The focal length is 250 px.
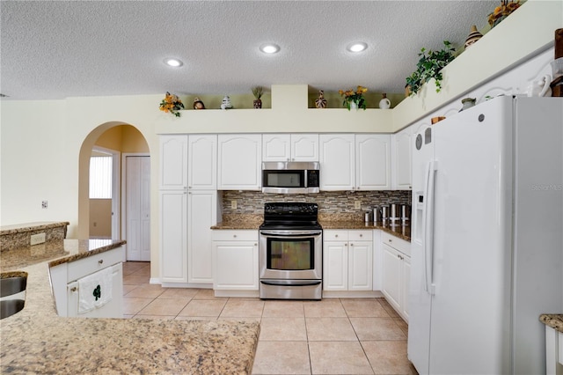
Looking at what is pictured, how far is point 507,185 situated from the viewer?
1.13 m

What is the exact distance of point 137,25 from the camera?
2074mm

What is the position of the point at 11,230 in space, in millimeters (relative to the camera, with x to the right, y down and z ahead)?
(-1827, 289, 1725)

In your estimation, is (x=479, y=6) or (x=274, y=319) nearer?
(x=479, y=6)

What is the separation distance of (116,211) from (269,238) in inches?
129

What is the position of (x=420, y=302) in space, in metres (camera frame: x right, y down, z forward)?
(0.92, 0.76, 1.68)

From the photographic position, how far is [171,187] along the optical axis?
3.40 m

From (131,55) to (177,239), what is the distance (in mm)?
2184

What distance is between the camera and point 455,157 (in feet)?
4.51

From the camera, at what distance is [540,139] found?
1.13 metres

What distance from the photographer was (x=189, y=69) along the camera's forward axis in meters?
2.85

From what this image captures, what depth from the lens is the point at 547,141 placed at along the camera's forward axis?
3.69 ft

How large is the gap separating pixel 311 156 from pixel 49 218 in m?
3.97

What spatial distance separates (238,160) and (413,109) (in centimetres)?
213

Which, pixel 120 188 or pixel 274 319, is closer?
pixel 274 319

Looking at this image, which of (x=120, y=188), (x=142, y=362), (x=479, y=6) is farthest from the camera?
(x=120, y=188)

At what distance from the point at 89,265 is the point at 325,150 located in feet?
8.79

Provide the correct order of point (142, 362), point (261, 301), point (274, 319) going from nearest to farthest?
point (142, 362)
point (274, 319)
point (261, 301)

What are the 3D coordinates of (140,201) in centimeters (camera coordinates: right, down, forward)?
(-263, 25, 474)

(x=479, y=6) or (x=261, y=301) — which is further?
(x=261, y=301)

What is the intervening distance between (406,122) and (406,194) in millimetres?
1158

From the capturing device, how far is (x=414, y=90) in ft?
8.52

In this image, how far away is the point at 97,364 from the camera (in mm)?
597
